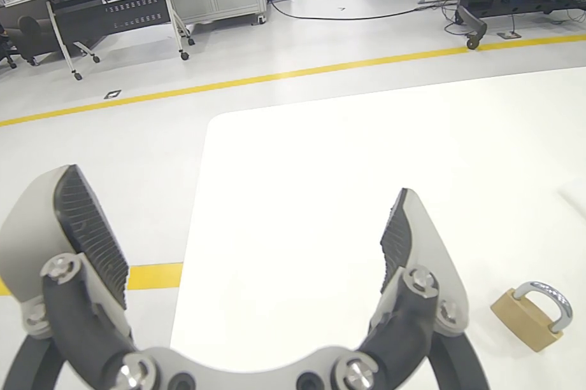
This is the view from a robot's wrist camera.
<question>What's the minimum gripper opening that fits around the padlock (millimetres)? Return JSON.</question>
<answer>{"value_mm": 45}</answer>
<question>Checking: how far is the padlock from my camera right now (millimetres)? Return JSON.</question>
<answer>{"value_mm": 218}</answer>
